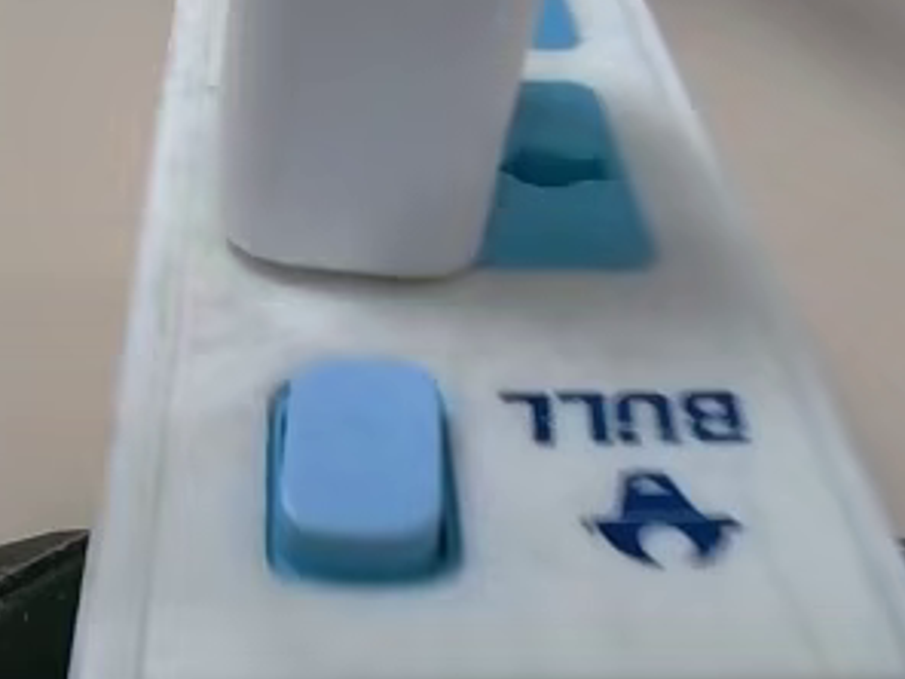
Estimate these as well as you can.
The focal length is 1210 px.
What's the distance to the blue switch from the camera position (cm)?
7.8 centimetres
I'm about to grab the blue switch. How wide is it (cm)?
1.2 centimetres
